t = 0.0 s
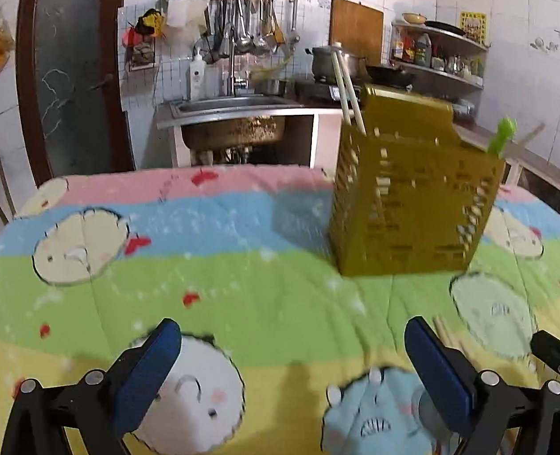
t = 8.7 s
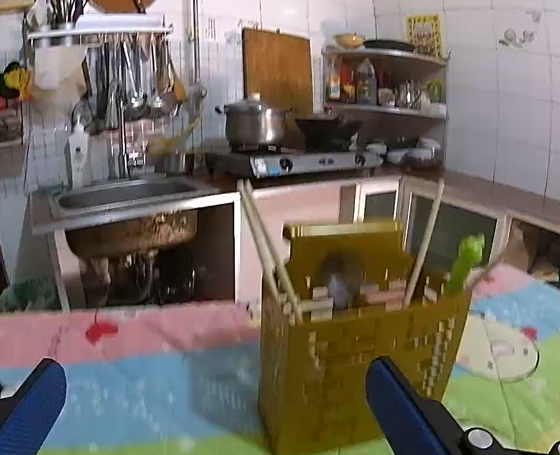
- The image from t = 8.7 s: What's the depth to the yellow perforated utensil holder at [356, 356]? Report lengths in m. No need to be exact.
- 0.23 m.
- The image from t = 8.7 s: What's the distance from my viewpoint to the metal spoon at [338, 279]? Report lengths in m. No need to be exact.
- 0.29 m.
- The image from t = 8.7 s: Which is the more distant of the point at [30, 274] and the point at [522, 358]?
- The point at [30, 274].
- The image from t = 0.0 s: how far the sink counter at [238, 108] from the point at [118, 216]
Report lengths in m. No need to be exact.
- 0.74 m.
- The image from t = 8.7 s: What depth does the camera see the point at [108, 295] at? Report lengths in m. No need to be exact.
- 1.34 m.
